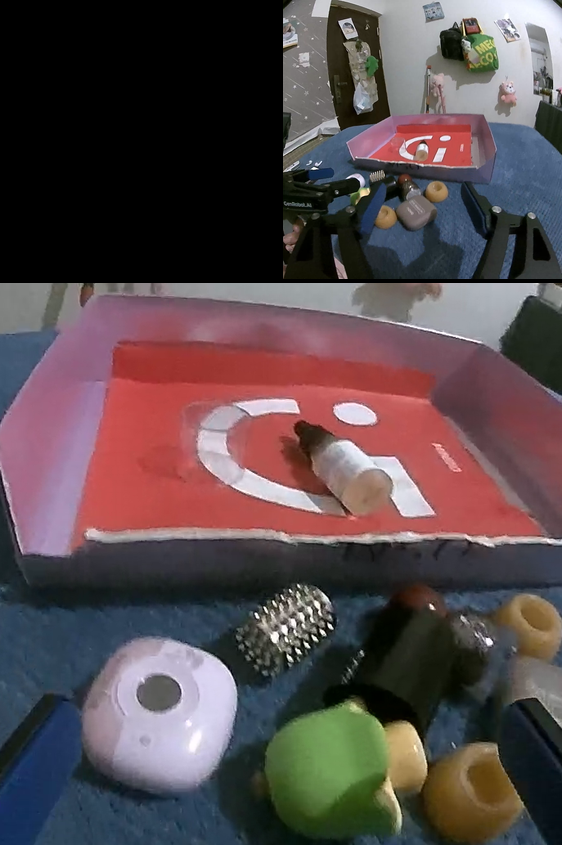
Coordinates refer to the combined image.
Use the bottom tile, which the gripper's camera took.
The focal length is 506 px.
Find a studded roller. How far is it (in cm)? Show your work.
Location: (285, 633)
Endpoints: (245, 659), (328, 597)
Size in pixels = √((328 - 245)² + (659 - 597)²) = 104 px
Physical size ≈ 3.8 cm
Depth = focal length × physical size / size in pixels = 506 × 3.8 / 104 = 18.5 cm
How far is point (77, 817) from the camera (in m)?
0.130
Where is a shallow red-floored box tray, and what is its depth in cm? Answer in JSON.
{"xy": [64, 494], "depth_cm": 23.7}
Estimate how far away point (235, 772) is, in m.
0.153
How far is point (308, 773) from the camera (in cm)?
12.9
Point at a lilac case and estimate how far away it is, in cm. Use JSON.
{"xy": [158, 727], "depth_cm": 13.6}
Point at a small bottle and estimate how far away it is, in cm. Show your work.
Location: (343, 465)
Endpoints: (320, 480), (360, 448)
Size in pixels = √((360 - 320)² + (480 - 448)²) = 51 px
Physical size ≈ 2.7 cm
Depth = focal length × physical size / size in pixels = 506 × 2.7 / 51 = 26.8 cm
